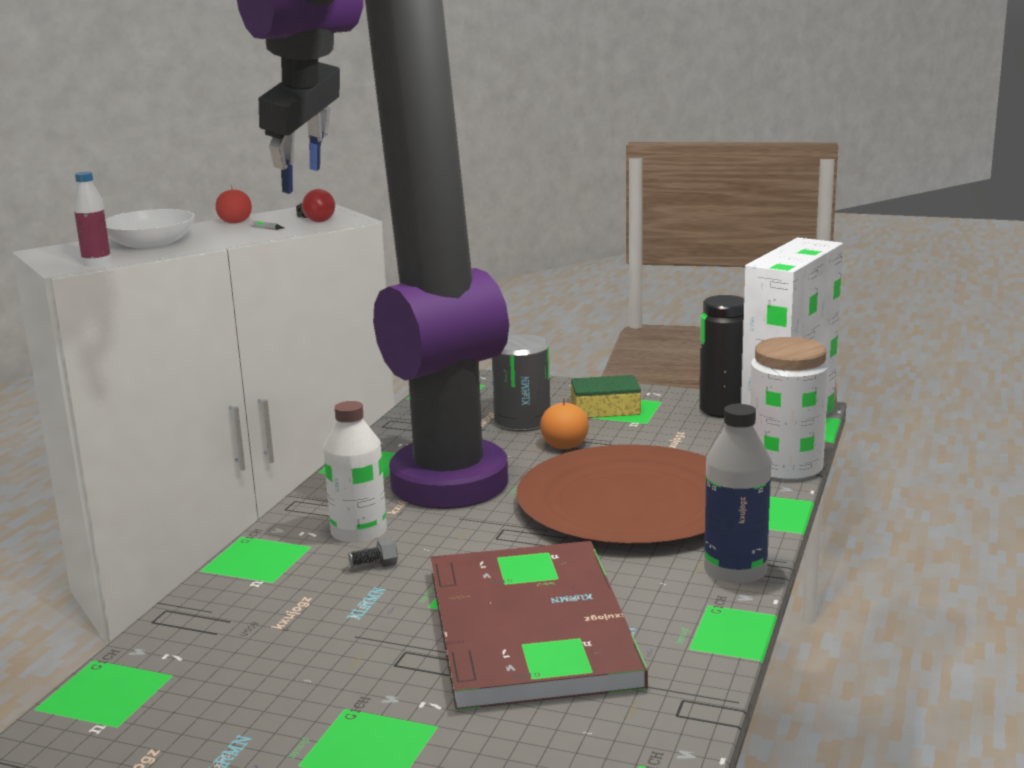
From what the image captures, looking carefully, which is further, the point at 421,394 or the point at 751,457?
the point at 421,394

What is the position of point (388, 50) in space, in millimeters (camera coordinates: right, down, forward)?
(-128, -345, 1325)

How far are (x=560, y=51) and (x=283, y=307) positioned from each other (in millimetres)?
2547

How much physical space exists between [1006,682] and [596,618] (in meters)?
1.373

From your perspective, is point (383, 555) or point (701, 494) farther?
point (701, 494)

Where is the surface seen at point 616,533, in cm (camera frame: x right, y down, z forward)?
(11.0, 15.7, 134.8)

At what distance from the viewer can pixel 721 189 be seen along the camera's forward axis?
2.596m

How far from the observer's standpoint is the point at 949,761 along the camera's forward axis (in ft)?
6.725

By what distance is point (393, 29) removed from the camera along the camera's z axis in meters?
1.315

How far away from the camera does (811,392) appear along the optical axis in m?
1.440

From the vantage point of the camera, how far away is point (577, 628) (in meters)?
1.156

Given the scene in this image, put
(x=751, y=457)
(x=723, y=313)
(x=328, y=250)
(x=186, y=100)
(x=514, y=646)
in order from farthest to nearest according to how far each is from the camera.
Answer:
1. (x=186, y=100)
2. (x=328, y=250)
3. (x=723, y=313)
4. (x=751, y=457)
5. (x=514, y=646)

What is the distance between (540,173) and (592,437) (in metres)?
3.294

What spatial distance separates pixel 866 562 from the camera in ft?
8.774

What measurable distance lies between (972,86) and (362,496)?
5.401 metres

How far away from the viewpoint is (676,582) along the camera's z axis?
126.8 cm

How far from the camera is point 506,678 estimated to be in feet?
3.558

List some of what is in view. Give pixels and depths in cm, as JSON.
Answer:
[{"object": "can", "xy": [521, 383], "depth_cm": 162.2}, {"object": "book", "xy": [533, 626], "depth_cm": 116.2}]
